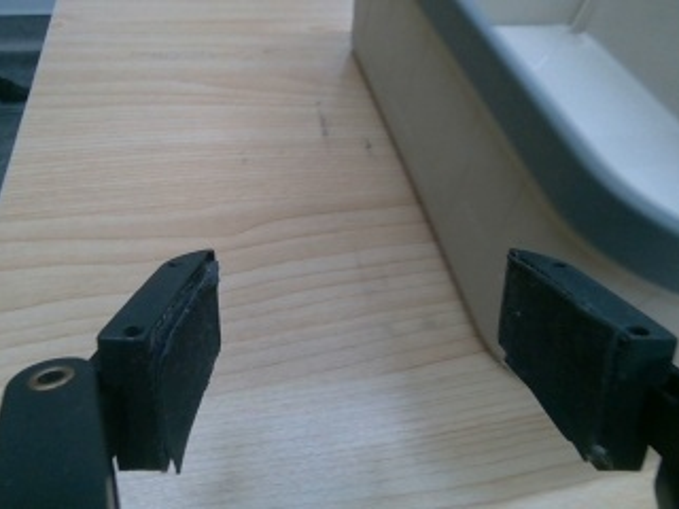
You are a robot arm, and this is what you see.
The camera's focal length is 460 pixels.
point (446, 484) z-depth ... 14 centimeters.
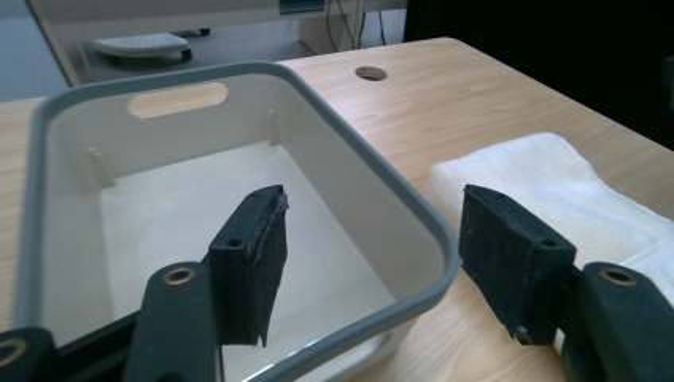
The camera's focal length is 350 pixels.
point (544, 120) z-depth ... 46 centimeters.
